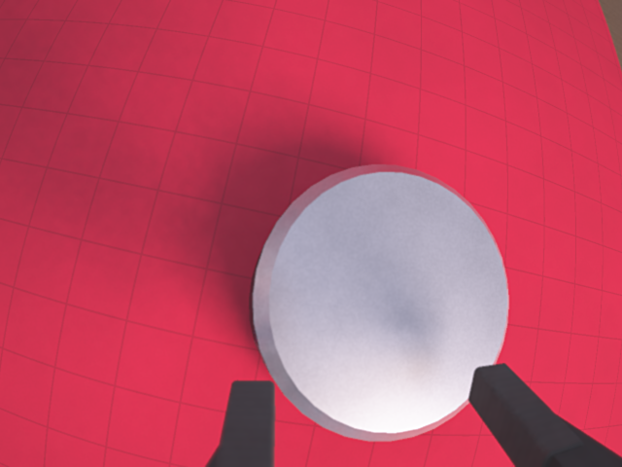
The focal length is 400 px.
<question>Are you pointing at the can closely enough that the miss is under 3 cm?
a. No b. Yes</question>
<answer>b.</answer>
<question>Which one is the hand closer to, the spot at x=162, y=180 or the spot at x=502, y=72?
a. the spot at x=162, y=180 b. the spot at x=502, y=72</question>
<answer>a.</answer>
